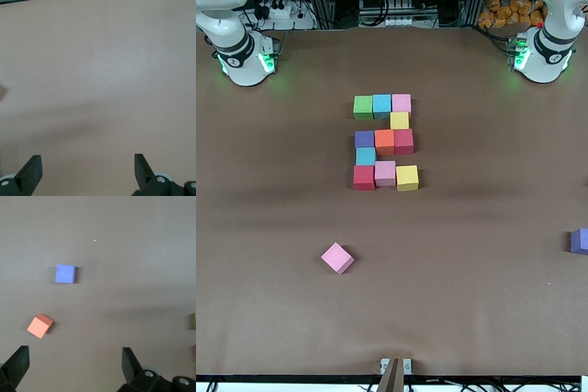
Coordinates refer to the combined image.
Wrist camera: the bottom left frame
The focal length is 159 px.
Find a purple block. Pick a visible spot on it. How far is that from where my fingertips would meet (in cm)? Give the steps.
Where the fingertips would meet: at (75, 355), depth ~ 16.4 cm
Purple block: at (65, 273), depth ~ 54.4 cm
Forward = object depth - fingertip depth = 54.4 - 16.4 = 38.0 cm
Right of the fingertips ~ -6.1 cm
Down from the fingertips ~ -13.9 cm
Straight-line distance = sqrt(forward**2 + right**2 + down**2) = sqrt(38.0**2 + (-6.1)**2 + (-13.9)**2) = 40.9 cm
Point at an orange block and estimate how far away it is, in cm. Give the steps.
Position in the image: (40, 325)
Edges: (33, 334), (45, 316)
Size in pixels = sqrt((45 - 33)**2 + (334 - 316)**2) = 22 px
Real size ~ 7.9 cm
Distance from the camera = focal length * real size / size in pixels = 159 * 7.9 / 22 = 57.1 cm
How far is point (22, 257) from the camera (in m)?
0.60
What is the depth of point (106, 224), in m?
0.58
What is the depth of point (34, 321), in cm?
56.6
